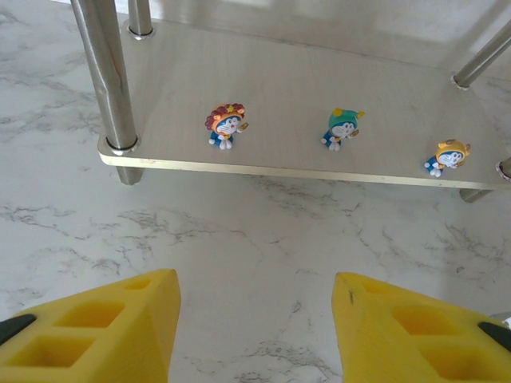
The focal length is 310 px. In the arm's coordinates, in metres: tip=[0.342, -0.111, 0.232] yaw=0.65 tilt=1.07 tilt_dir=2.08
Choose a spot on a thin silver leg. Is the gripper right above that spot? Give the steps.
Thin silver leg: at (97, 16)
Going straight down, the gripper lands at: (195, 344)
Gap right in the image ≈ -0.090 m
Gap up in the image ≈ 0.151 m
Image right, in the arm's axes = (cos(yaw), sin(yaw)) = (cos(0.65), sin(0.65)) = (0.796, 0.605)
Image up, in the arm's axes = (-sin(yaw), cos(yaw)) = (-0.605, 0.796)
Move = gap right * image right + gap up * image up = -0.090 * (0.796, 0.605) + 0.151 * (-0.605, 0.796) = (-0.163, 0.066) m
Target = tip + move = (0.342, -0.111) + (-0.163, 0.066) = (0.179, -0.045) m
Length of the move = sqrt((-0.163)^2 + 0.066^2) = 0.176 m
Lined up (within 0.02 m)? 0.176 >= 0.02, so no
